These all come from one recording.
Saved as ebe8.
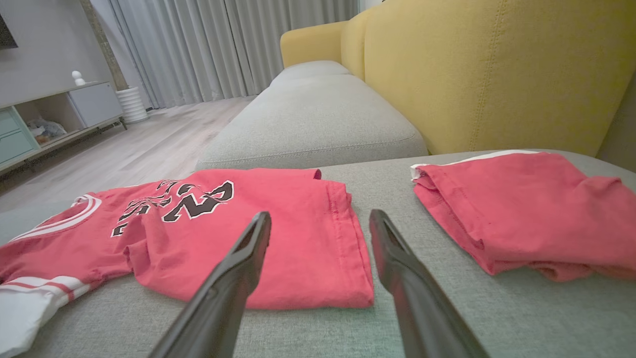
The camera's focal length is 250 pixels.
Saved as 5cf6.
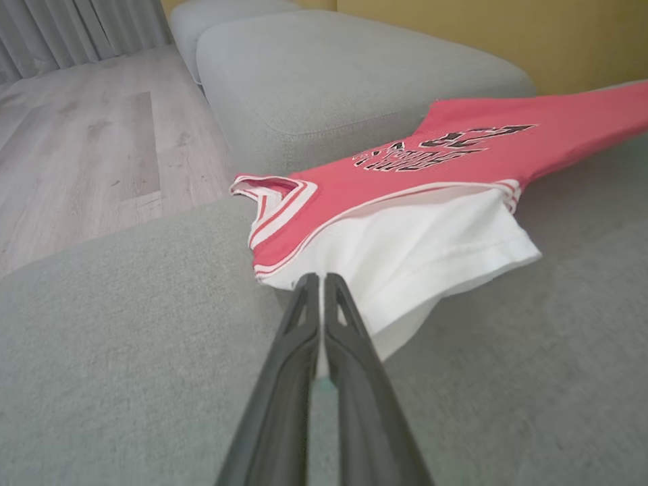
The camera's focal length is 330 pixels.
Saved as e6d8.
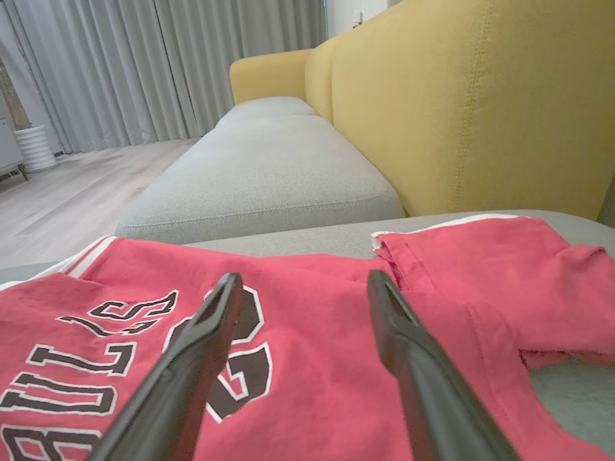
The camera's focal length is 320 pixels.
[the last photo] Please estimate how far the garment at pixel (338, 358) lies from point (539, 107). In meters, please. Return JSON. {"estimate_m": 0.479}
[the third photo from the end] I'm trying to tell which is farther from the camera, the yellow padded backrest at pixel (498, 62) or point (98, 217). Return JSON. {"estimate": "yellow padded backrest at pixel (498, 62)"}
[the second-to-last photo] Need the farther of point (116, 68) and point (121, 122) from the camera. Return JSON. {"estimate": "point (116, 68)"}
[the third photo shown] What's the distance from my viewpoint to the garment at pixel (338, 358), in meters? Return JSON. {"estimate_m": 0.169}
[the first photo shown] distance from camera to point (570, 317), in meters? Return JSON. {"estimate_m": 0.135}
